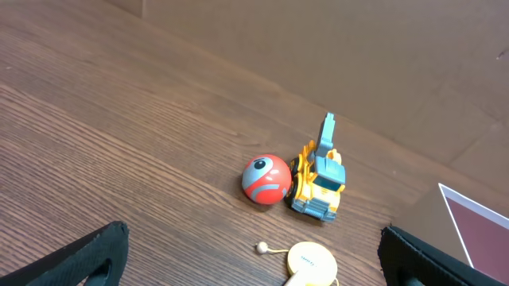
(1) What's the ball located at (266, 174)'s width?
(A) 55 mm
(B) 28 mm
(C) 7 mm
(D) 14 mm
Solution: A
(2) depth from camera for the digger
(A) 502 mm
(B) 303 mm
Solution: B
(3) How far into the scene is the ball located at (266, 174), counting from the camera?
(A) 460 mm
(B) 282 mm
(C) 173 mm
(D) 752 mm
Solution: B
